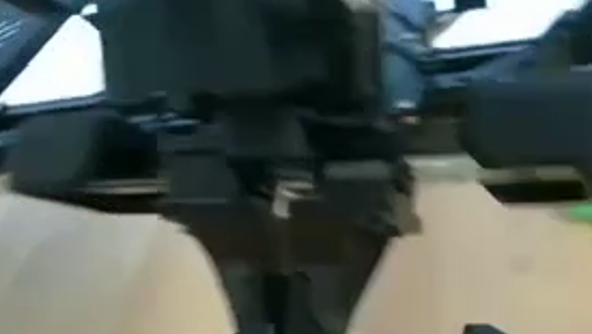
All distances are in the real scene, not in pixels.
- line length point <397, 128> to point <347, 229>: 3.2 cm.
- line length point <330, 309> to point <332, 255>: 1.7 cm.
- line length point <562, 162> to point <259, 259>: 8.7 cm.
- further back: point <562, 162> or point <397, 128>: Point <397, 128>.
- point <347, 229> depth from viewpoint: 19.3 cm.
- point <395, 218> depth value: 20.0 cm.
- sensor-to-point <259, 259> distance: 20.3 cm.
